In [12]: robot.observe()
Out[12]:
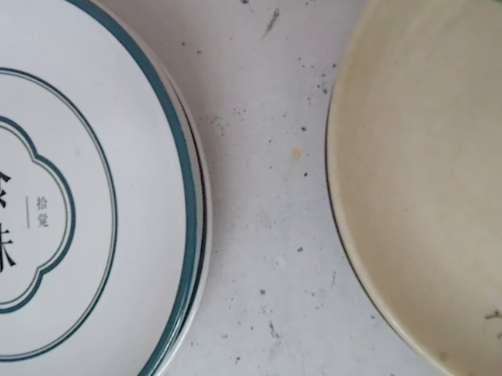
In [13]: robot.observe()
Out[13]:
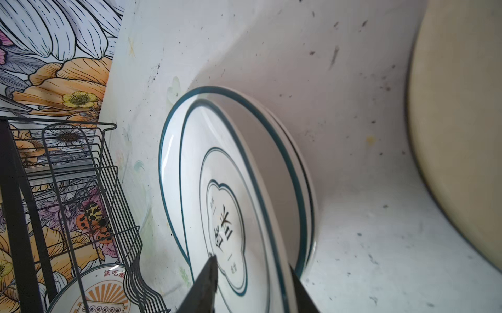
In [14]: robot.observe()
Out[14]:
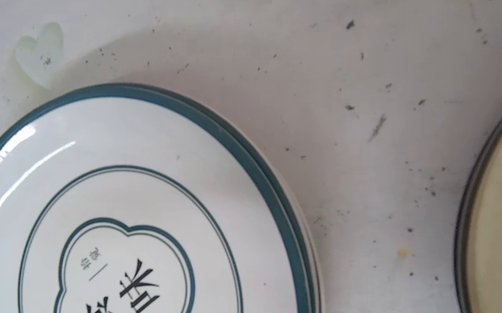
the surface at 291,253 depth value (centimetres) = 14.1
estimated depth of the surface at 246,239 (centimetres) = 15.8
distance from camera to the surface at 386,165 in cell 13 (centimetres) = 9.6
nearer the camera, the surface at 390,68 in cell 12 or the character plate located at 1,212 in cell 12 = surface at 390,68 in cell 12
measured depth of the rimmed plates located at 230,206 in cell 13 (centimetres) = 11.6
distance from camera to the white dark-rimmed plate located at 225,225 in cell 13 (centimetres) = 12.4
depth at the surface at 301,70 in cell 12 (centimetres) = 19.9
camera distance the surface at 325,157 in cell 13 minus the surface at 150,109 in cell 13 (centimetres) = -14.9
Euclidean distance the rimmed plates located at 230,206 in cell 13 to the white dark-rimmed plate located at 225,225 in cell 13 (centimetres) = 1.7
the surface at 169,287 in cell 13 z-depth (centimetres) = 33.3
